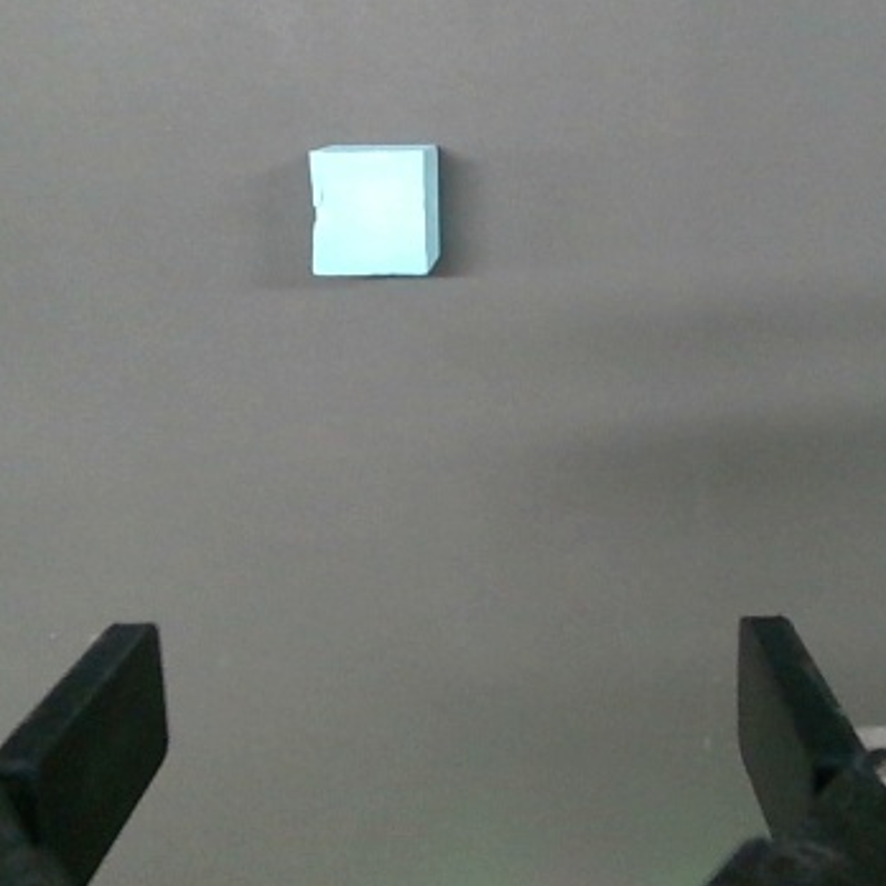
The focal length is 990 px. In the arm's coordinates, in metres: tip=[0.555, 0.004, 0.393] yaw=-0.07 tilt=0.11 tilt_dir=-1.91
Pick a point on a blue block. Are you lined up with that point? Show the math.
Blue block: pixel (375, 192)
Going straight down, the gripper lands at: (519, 286)
Gap right in the picture ≈ -0.068 m
Gap up in the picture ≈ 0.058 m
Picture right, in the arm's axes = (cos(yaw), sin(yaw)) = (cos(-0.07), sin(-0.07)) = (0.998, -0.070)
Picture up, in the arm's axes = (-sin(yaw), cos(yaw)) = (0.070, 0.998)
Move = gap right · picture right + gap up · picture up = -0.068 · (0.998, -0.070) + 0.058 · (0.070, 0.998) = (-0.064, 0.063) m
Goal = tip + move = (0.555, 0.004) + (-0.064, 0.063) = (0.491, 0.067) m
Distance to move = √((-0.064)² + 0.063²) = 0.090 m
Lined up (within 0.02 m)? 0.090 ≥ 0.02, so no
